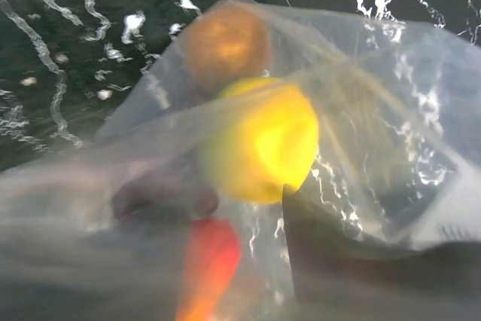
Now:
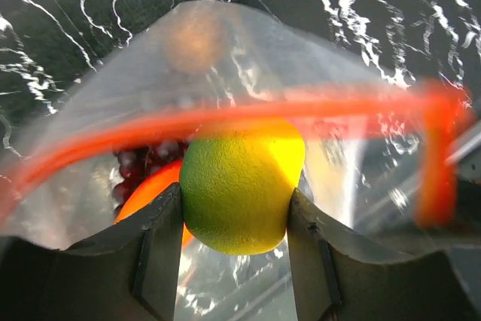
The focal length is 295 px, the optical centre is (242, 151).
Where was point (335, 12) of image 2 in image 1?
[368, 12]
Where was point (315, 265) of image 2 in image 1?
on the gripper
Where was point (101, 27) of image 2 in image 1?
[65, 10]
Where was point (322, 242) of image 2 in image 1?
on the gripper
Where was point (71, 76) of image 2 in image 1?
[21, 74]
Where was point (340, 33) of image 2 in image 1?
[372, 39]
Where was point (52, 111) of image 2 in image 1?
out of view
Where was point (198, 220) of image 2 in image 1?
moved
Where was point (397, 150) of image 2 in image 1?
[422, 180]
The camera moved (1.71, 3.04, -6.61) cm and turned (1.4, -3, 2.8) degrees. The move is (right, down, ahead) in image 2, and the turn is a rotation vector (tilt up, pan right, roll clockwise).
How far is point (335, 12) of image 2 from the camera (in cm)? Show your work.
In image 1: (368, 12)
Lens distortion: small
Corrected for the turn = (368, 12) rotated by (-1.4, 3, -2.8) degrees = (378, 11)
Shift in x = 378 − 335 = 43 px
Pixels from centre = 378 − 242 = 136 px
Depth = (focal length × move right − pixels from centre × move ahead) ÷ shift = (295 × 1.71 − 136 × (-6.61)) ÷ 43 = (504.45 − (-898.96)) ÷ 43 = 1403.41 ÷ 43 = 32.6 cm
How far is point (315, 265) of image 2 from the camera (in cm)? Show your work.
In image 1: it moves with the camera, so can't triangulate
Estimated depth ≈ 8.5 cm
